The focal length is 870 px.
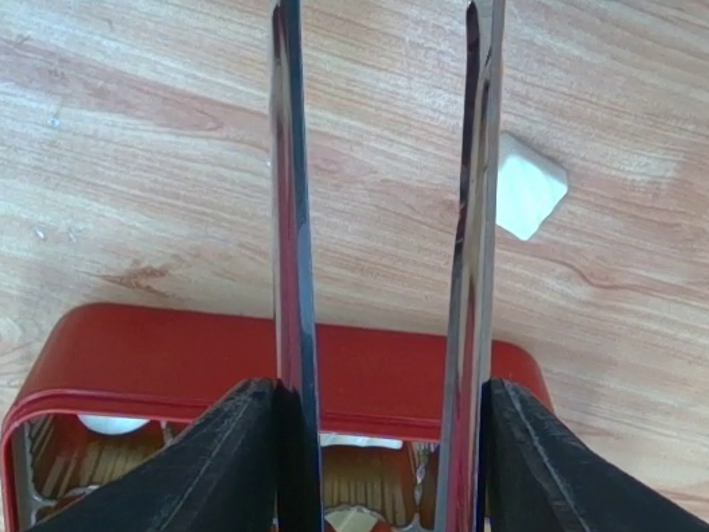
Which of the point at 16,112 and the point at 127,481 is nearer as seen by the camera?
the point at 127,481

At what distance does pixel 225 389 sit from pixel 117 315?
0.06 m

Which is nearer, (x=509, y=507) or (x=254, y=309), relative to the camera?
(x=509, y=507)

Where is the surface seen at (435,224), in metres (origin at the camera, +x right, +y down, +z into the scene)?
(0.028, -0.014, 0.298)

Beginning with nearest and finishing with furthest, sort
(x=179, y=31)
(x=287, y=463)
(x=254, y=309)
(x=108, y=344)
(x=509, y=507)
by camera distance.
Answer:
1. (x=509, y=507)
2. (x=287, y=463)
3. (x=179, y=31)
4. (x=108, y=344)
5. (x=254, y=309)

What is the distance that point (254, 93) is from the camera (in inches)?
10.89

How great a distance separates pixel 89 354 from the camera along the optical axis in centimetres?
28.4

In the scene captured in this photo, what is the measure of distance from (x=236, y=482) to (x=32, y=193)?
0.703ft

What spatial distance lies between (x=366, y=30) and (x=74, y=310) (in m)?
0.14

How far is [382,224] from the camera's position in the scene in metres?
0.30

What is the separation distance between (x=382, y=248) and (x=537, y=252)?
0.178 feet

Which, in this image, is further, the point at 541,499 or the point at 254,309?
the point at 254,309

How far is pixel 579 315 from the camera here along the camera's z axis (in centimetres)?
31.6

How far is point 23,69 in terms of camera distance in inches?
10.72

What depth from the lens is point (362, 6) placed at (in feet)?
0.87

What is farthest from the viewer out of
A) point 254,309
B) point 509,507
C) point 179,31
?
point 254,309

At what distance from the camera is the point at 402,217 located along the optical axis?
297mm

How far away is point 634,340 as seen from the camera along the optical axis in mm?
321

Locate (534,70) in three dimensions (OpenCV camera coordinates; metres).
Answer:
(0.057, -0.061, 0.275)

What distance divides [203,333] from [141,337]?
0.02 m

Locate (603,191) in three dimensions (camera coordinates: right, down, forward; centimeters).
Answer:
(8.5, -2.5, 29.4)

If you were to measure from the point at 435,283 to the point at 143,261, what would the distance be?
102 mm

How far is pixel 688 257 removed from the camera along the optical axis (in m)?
0.30
